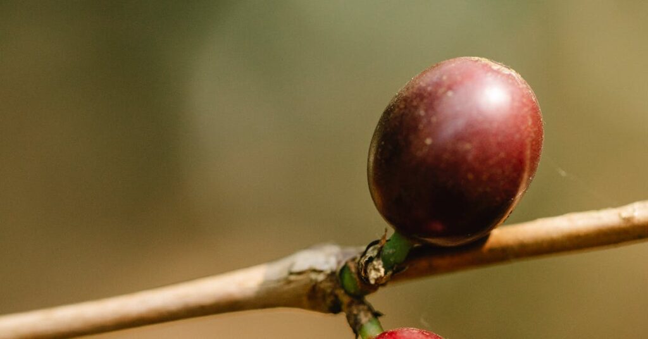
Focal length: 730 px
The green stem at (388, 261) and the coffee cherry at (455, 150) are 1.2 cm apart.
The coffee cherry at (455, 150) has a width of 1.2 cm.
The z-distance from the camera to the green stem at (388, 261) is 6.0 cm.
